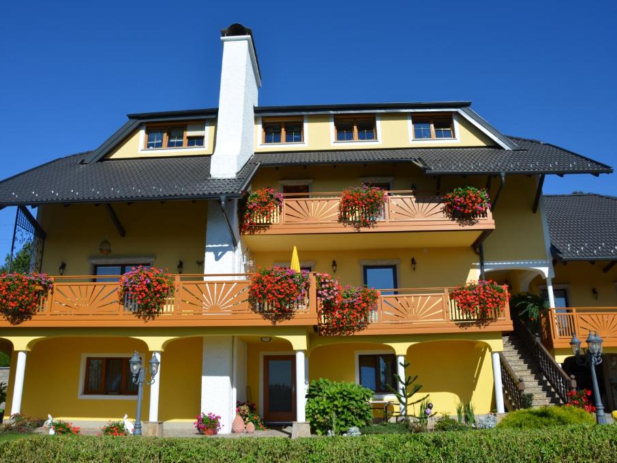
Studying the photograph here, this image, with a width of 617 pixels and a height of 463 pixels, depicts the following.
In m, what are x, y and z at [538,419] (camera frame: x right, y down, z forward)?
(4.58, 3.74, 10.83)

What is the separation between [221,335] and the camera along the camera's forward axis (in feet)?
47.7

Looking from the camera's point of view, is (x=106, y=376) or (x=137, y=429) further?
(x=106, y=376)

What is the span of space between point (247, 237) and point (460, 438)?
9.28 metres

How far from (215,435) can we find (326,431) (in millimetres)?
2798

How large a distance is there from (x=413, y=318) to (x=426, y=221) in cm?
300

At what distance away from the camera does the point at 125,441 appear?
9812 millimetres

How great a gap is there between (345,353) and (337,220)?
4.24m

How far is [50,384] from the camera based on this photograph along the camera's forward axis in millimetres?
16535

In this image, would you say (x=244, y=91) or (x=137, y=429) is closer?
(x=137, y=429)

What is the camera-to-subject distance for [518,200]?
1838cm

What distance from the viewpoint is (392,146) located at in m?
19.4

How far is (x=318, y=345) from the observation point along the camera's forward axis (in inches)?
617

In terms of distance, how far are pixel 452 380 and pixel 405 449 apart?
8063mm

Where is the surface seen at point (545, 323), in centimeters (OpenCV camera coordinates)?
(750, 292, 1728)

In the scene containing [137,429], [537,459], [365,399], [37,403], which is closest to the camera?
[537,459]

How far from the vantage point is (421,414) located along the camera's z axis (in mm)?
13410

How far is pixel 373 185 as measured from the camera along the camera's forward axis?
18.8 m

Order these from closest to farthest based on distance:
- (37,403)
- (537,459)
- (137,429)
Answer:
(537,459), (137,429), (37,403)

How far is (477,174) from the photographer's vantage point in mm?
16415

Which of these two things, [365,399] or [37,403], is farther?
[37,403]

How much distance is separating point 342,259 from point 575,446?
9960 mm

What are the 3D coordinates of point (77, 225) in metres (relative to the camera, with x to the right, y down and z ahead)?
(-7.59, -0.20, 17.99)
